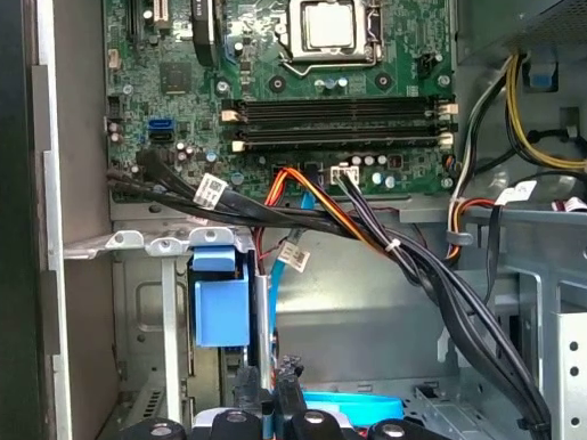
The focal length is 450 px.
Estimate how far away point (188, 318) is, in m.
0.184
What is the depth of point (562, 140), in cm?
33.0
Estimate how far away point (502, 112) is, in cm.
32.5
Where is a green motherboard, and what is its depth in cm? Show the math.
Position in the image: (241, 98)
Edge pixels: (106, 64), (453, 64)
Size in the image = 453 - 106 = 347 px
Actual size ≈ 24.5 cm
Depth = focal length * actual size / size in the image = 450 * 24.5 / 347 = 31.8 cm
